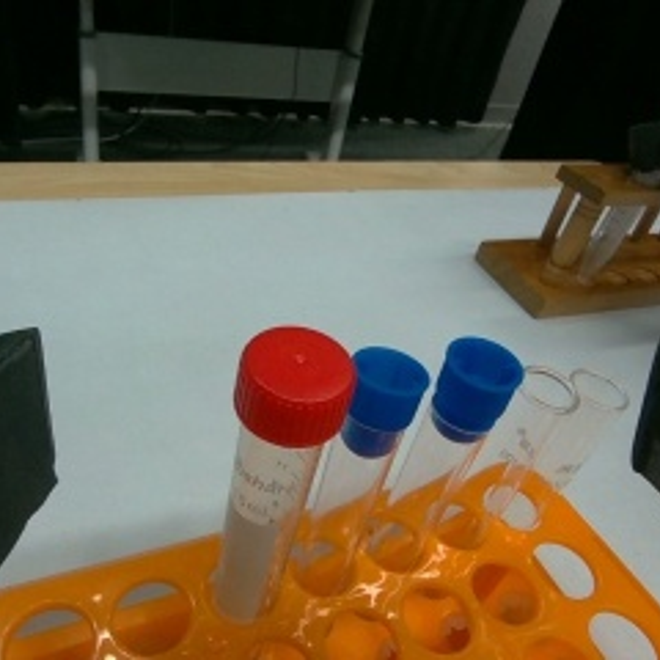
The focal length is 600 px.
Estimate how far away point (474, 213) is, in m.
0.468
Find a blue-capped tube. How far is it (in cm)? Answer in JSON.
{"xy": [394, 378], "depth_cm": 12.1}
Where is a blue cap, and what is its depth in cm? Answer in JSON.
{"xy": [482, 372], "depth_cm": 12.8}
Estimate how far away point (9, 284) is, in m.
0.304
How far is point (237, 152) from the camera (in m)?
2.025
